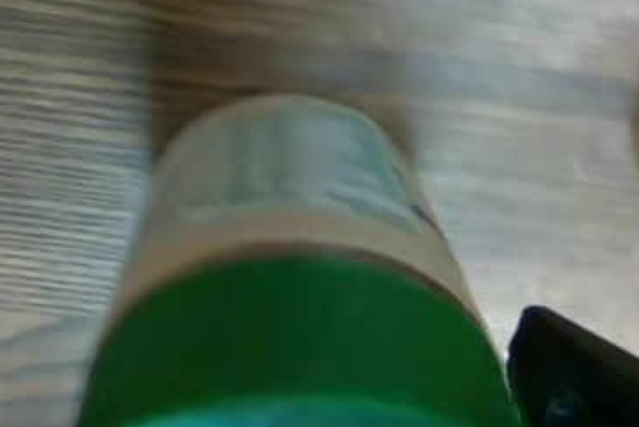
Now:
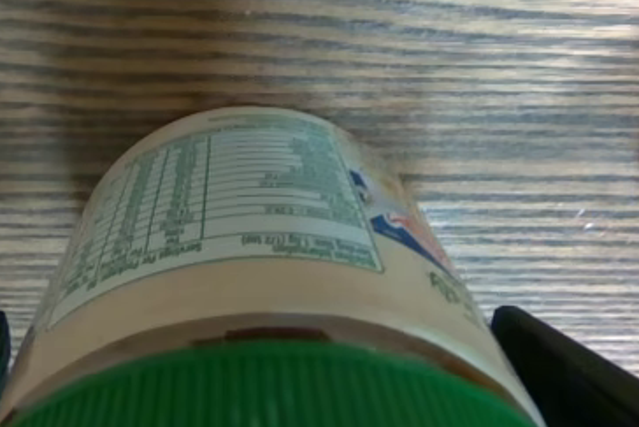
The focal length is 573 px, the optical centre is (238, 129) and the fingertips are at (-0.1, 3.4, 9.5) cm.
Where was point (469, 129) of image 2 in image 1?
[488, 85]
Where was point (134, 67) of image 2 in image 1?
out of view
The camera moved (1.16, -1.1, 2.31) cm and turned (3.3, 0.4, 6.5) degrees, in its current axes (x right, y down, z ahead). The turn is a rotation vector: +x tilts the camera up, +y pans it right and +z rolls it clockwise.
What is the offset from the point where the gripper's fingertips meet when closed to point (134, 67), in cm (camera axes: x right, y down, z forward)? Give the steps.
In image 1: out of view, so can't triangulate
Depth ~ 10.4 cm
Right of the camera = (x - centre x) * depth / focal length = (134 - 238) * 10.4 / 573 = -1.9 cm
Down from the camera = (y - centre y) * depth / focal length = (67 - 129) * 10.4 / 573 = -1.1 cm
Offset = (right, down, depth) - fingertips = (-1.9, -1.1, 10.4) - (-0.1, 3.4, 9.5) = (-1.8, -4.5, 0.9) cm
Between the fingers? no
